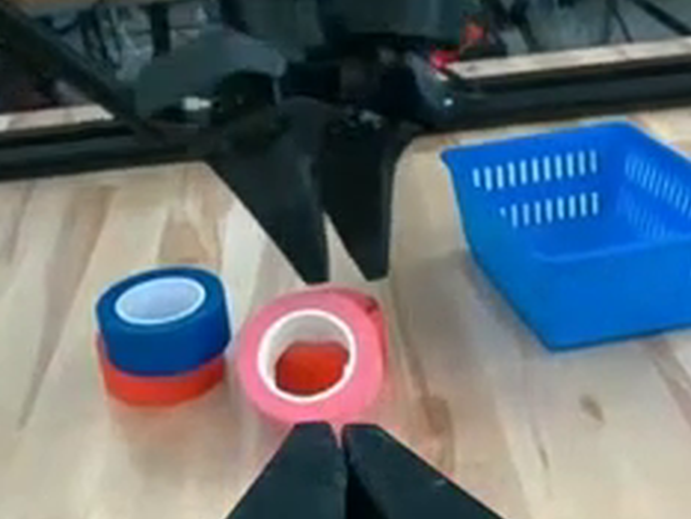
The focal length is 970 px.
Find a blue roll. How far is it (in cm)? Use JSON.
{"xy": [161, 306], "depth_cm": 46.0}
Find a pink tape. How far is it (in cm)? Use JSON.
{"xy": [324, 315], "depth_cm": 43.6}
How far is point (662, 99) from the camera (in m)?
0.73
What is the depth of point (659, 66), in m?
0.77
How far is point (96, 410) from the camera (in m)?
0.47
